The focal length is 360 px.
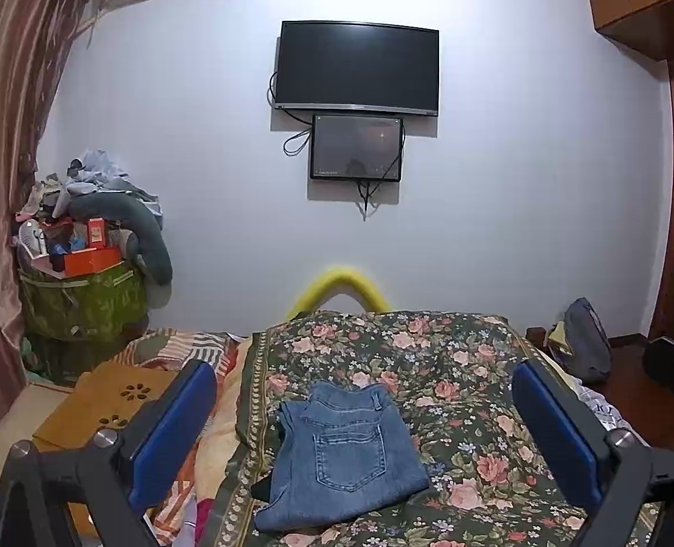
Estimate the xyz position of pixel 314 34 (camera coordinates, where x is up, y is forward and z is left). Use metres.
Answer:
(1.068, 1.337, 0.122)

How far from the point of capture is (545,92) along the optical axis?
145.1 centimetres

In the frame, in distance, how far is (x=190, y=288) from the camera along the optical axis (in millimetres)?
1688

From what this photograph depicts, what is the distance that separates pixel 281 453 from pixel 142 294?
140.1cm

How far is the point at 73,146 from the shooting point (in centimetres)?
147.7

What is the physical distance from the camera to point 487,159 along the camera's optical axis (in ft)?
5.084

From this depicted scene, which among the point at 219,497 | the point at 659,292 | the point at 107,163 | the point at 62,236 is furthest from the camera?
the point at 659,292

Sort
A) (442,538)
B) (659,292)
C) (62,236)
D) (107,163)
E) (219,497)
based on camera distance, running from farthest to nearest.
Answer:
(659,292)
(107,163)
(62,236)
(219,497)
(442,538)

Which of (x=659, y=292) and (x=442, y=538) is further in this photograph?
(x=659, y=292)

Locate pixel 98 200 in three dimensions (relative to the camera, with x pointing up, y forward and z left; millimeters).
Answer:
(319, 1329, 1097)

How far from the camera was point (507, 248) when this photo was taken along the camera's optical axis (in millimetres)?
1663

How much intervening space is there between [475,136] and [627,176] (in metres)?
1.090

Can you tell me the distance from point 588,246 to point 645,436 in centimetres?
112.1

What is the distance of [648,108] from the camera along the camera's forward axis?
4.721 ft

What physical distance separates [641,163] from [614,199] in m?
0.371

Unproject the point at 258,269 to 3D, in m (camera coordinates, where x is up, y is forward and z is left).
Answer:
(0.017, 1.673, 0.376)

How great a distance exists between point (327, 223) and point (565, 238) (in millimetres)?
1294

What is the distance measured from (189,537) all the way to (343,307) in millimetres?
1373

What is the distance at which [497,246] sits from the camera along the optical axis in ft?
5.443

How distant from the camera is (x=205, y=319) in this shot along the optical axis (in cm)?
173.1

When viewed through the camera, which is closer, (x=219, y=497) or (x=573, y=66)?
(x=219, y=497)

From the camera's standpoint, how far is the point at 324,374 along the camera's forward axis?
80.3 cm

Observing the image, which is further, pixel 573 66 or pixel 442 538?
pixel 573 66
